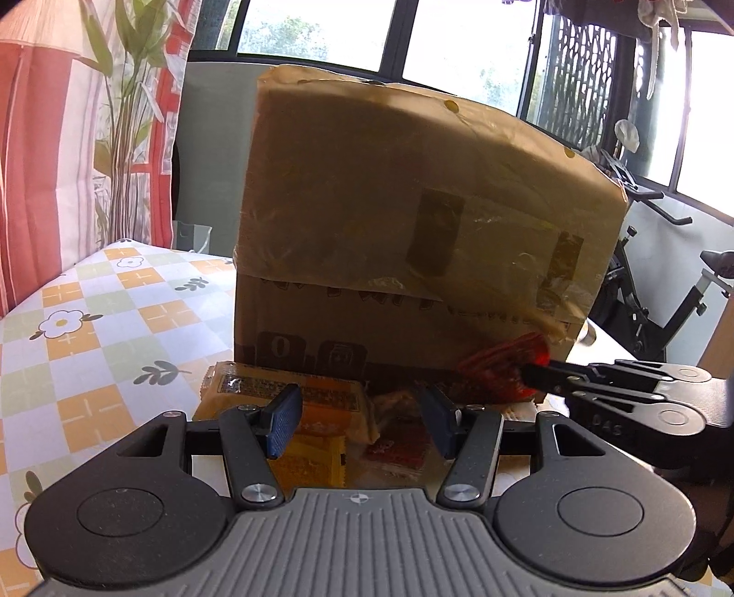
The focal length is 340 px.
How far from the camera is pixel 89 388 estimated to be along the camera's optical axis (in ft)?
0.659

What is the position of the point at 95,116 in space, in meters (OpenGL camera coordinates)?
(-0.407, 0.297, -0.345)

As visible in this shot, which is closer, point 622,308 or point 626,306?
point 626,306

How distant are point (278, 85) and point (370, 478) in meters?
0.248

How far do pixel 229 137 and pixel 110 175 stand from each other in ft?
2.952

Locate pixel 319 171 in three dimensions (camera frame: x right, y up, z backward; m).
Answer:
(-0.023, 0.080, -0.187)

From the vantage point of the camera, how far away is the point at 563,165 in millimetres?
190

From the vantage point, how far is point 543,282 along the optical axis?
0.234m

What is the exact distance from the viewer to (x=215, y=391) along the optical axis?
20.7cm

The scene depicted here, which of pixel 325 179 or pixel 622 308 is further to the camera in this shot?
pixel 622 308

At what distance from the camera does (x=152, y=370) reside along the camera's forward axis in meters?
0.242

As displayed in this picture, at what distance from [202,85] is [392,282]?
1.411 meters

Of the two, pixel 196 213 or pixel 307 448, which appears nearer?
pixel 307 448

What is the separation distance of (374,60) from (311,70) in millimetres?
1504

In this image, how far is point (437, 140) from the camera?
0.595 feet

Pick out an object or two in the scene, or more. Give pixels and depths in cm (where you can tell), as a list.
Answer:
- red packet (397, 453): 21.6 cm
- exercise bike (681, 315)
- flower-checked tablecloth (92, 322): 26.9 cm
- tall taped cardboard box (413, 230): 20.7 cm
- orange-yellow pack (326, 417): 21.5 cm
- curtain (69, 138)

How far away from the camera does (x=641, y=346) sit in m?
1.089

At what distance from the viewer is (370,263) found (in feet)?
0.707
